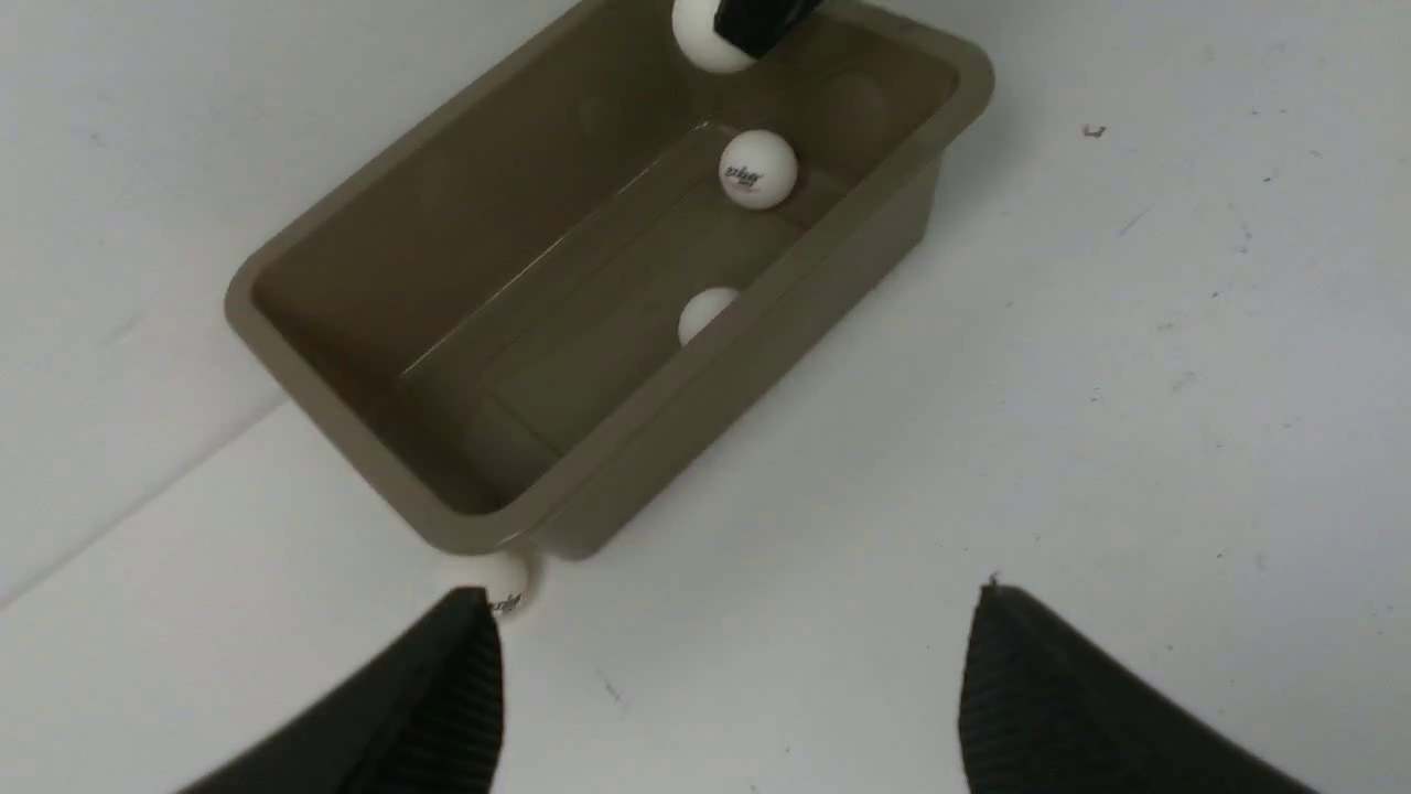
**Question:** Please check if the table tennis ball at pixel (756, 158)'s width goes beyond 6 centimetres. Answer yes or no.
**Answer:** no

